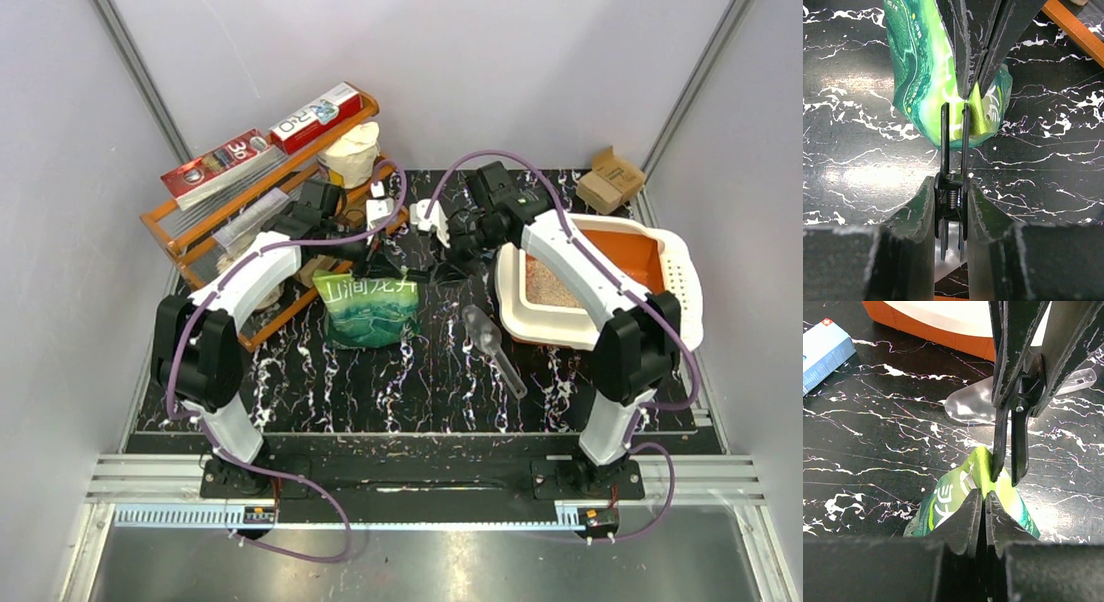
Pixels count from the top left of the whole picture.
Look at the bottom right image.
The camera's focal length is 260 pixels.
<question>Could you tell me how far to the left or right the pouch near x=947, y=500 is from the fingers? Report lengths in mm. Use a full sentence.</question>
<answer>The TCP must translate sideways to align with the pouch near x=947, y=500, by 24 mm to the left.</answer>
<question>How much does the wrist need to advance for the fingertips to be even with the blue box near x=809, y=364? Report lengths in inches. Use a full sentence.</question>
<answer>Looking down the gripper's axis, the fingertips are behind the blue box near x=809, y=364 by 7.8 in.</answer>
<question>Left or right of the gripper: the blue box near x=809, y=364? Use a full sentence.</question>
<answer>To line up with the blue box near x=809, y=364, the gripper must shift left.</answer>
